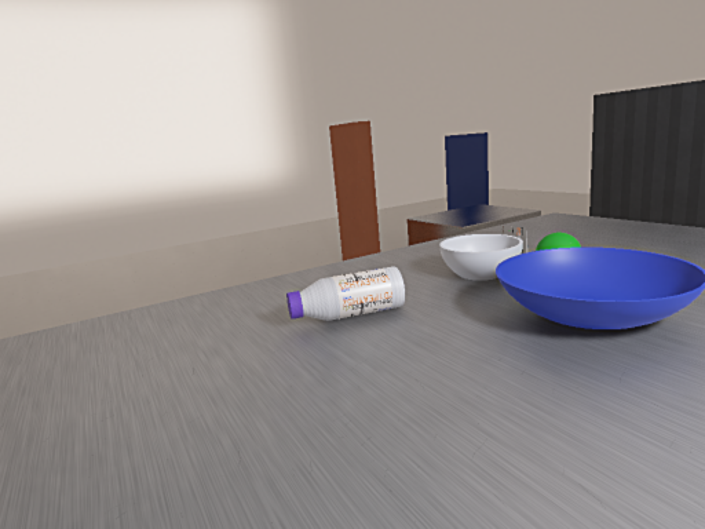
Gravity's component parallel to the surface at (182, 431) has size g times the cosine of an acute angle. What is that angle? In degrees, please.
90

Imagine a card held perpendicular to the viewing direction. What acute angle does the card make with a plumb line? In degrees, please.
15

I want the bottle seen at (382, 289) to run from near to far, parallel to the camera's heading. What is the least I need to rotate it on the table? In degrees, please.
75

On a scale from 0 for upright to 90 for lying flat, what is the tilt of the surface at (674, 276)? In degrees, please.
35

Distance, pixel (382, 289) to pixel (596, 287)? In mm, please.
246

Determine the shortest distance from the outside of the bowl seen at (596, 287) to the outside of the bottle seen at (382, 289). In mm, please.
101

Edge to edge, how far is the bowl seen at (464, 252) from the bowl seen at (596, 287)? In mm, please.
34

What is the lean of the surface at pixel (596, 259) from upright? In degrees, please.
32

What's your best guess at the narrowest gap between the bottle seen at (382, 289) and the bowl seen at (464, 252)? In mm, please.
97

